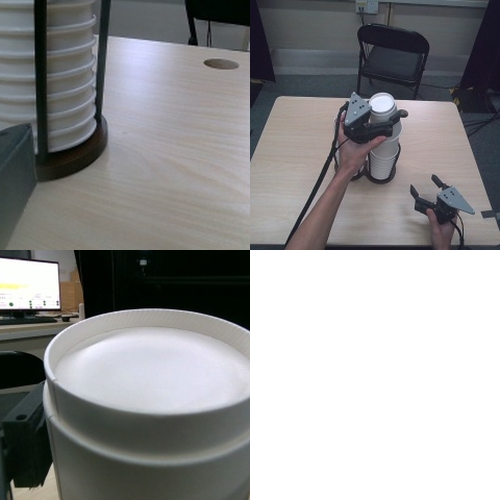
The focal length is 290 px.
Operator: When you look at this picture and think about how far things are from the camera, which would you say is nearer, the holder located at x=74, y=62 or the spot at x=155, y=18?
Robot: holder located at x=74, y=62
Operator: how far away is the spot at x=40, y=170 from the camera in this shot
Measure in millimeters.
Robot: 195
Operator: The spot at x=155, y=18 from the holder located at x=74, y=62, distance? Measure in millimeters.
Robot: 1540
